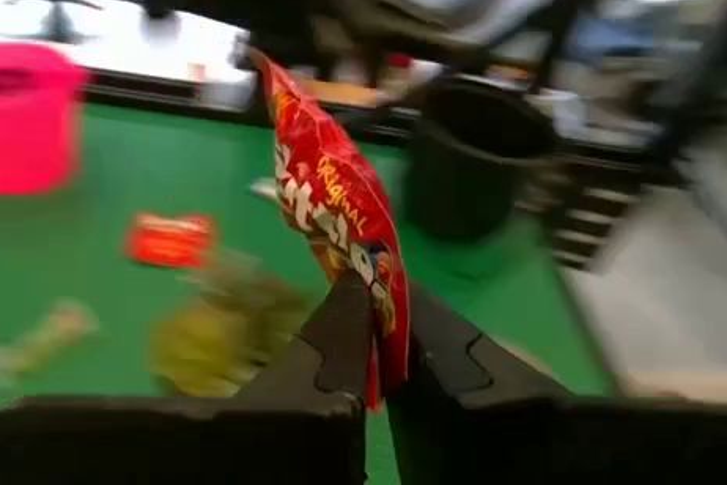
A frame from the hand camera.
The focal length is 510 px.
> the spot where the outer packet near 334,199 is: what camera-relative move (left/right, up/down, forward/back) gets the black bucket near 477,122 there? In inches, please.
8.2 in to the left, 4.1 in down, 20.9 in back
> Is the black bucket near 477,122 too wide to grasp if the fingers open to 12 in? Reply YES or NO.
NO
